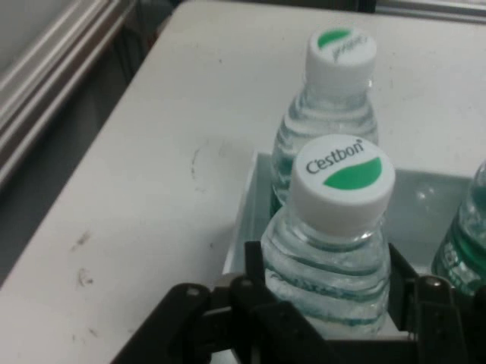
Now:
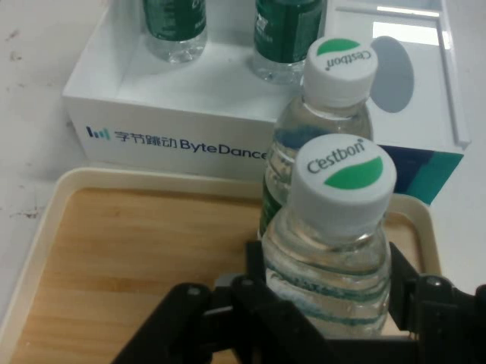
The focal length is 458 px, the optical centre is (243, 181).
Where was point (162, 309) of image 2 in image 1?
on the gripper
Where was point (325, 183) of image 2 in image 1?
moved
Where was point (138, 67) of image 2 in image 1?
hidden
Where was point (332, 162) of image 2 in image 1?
moved
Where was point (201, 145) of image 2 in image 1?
out of view
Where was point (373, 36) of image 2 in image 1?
out of view
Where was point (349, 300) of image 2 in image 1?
moved
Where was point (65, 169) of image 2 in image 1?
out of view
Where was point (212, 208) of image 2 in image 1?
out of view
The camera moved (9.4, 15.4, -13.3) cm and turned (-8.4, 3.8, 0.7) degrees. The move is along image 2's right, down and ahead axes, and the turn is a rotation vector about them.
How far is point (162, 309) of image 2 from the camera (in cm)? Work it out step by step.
In image 1: it moves with the camera, so can't triangulate
Depth ~ 11.8 cm
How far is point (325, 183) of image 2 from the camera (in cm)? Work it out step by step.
In image 1: it moved, so can't triangulate
Depth ~ 14.3 cm
